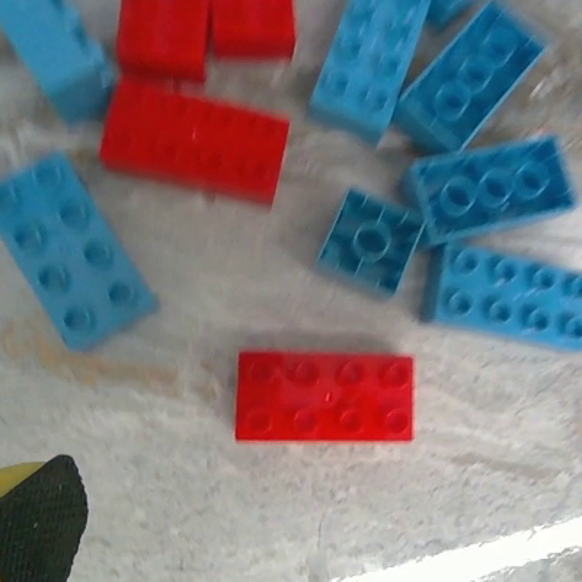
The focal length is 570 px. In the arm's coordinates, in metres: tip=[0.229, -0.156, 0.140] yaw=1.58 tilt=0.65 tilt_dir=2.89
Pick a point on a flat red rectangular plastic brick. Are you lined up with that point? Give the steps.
Flat red rectangular plastic brick: at (325, 396)
Where the gripper would land if lowered straight down: (295, 437)
Gap right in the picture ≈ 0.010 m
Gap up in the picture ≈ 0.014 m
Picture right, in the arm's axes = (cos(yaw), sin(yaw)) = (cos(1.58), sin(1.58)) = (-0.009, 1.000)
Picture up, in the arm's axes = (-sin(yaw), cos(yaw)) = (-1.000, -0.009)
Move = gap right · picture right + gap up · picture up = 0.010 · (-0.009, 1.000) + 0.014 · (-1.000, -0.009) = (-0.014, 0.010) m
New position = tip + move = (0.229, -0.156) + (-0.014, 0.010) = (0.215, -0.146) m
Distance to move = √((-0.014)² + 0.010²) = 0.017 m
Lined up (within 0.02 m)? 0.017 < 0.02, so yes
